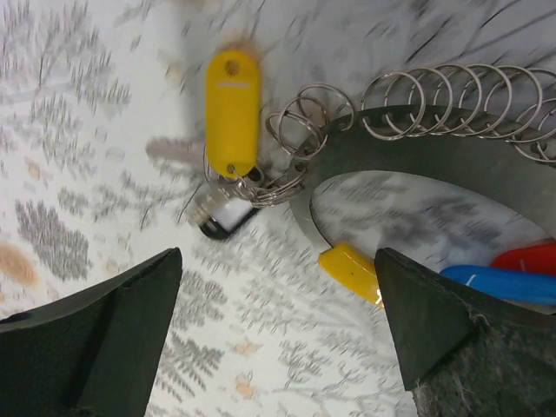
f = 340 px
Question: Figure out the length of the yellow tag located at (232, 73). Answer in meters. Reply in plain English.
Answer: Around 0.047 meters, longest side.

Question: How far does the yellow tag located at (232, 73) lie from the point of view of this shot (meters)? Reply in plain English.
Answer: Approximately 0.121 meters.

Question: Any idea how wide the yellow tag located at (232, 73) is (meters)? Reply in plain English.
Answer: Best guess: 0.019 meters.

